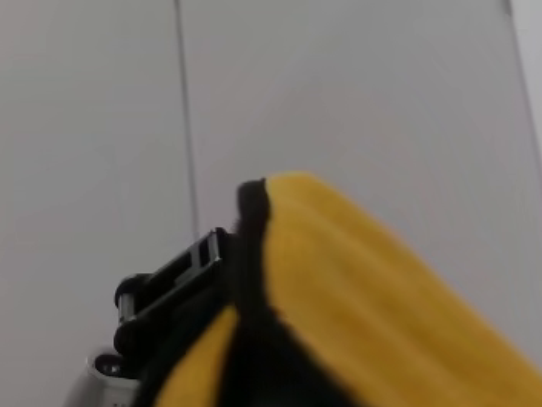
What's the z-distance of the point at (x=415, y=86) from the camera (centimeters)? 98.8 centimeters
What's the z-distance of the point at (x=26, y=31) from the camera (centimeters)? 85.0 centimeters
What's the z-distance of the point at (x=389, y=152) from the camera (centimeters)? 95.4 centimeters
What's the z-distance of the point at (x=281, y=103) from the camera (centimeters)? 92.2 centimeters
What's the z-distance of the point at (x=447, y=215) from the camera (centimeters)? 95.9 centimeters
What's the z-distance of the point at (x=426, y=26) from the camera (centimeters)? 101.5 centimeters
